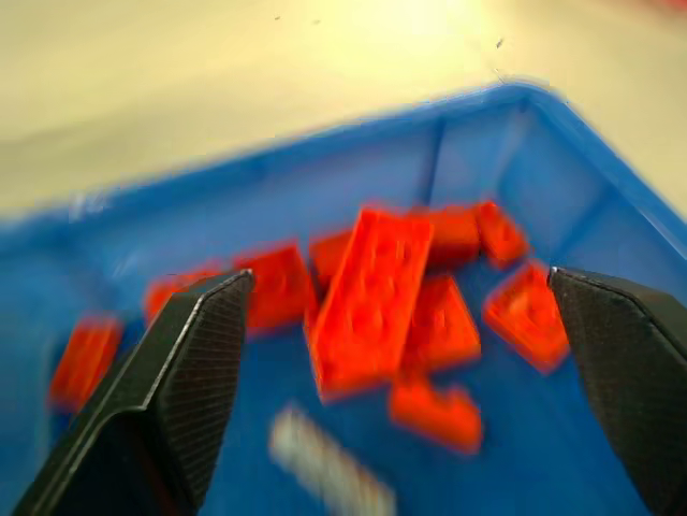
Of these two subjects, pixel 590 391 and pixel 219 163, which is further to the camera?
pixel 219 163

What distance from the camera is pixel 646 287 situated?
76 millimetres

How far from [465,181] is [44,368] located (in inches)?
7.94

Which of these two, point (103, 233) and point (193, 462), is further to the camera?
point (103, 233)

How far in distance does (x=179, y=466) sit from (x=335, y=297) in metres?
0.10

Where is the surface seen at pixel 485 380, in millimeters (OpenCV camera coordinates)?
(58, 48, 165)

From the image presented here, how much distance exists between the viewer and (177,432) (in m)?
0.06

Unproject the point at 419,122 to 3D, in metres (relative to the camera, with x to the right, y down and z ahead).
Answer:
(0.032, -0.053, 0.165)

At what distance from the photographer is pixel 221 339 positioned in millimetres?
79

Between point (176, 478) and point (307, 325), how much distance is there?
0.10 metres

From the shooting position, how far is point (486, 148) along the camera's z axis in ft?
0.61

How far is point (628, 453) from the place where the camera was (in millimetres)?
71

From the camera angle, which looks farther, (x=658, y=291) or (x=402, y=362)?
(x=402, y=362)

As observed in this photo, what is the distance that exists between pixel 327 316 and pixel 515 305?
0.08 metres

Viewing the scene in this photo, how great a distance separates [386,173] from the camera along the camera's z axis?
0.18m

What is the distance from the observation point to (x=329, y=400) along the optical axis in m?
0.16

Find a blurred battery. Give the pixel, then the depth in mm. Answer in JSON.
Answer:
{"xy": [323, 463], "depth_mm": 149}

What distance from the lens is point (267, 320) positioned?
6.56 inches
